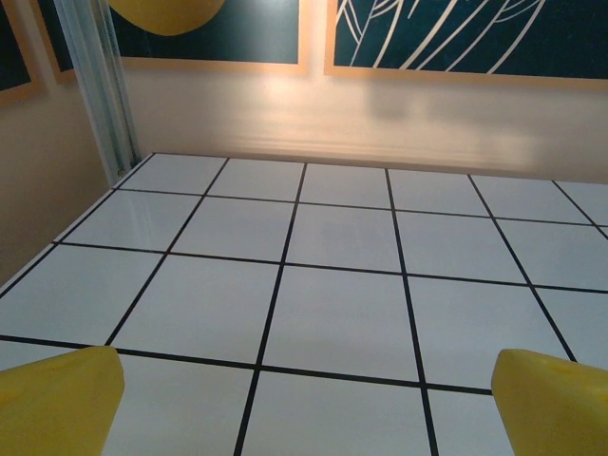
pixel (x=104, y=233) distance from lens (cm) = 34
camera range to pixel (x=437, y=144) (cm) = 47
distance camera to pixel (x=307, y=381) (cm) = 22
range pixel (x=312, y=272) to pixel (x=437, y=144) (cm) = 27
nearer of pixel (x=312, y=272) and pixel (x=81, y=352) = pixel (x=81, y=352)
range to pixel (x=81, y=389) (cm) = 8
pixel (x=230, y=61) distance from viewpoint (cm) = 44
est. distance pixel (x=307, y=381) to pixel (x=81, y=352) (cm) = 16
